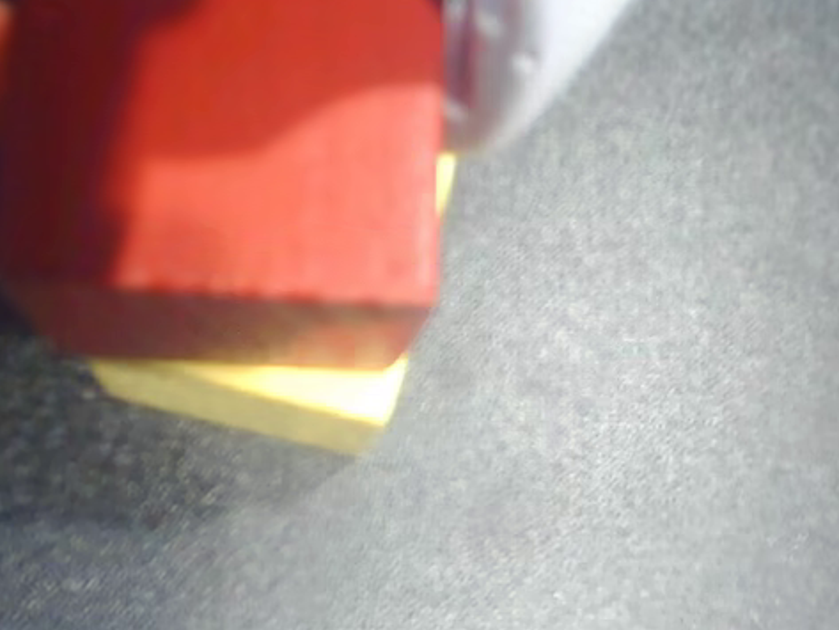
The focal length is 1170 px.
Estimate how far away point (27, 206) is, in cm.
9.1
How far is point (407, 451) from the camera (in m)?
0.137
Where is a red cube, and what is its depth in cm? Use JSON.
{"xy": [224, 137], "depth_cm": 9.4}
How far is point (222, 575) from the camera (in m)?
0.131
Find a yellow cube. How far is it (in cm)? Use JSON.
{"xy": [330, 409], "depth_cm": 11.5}
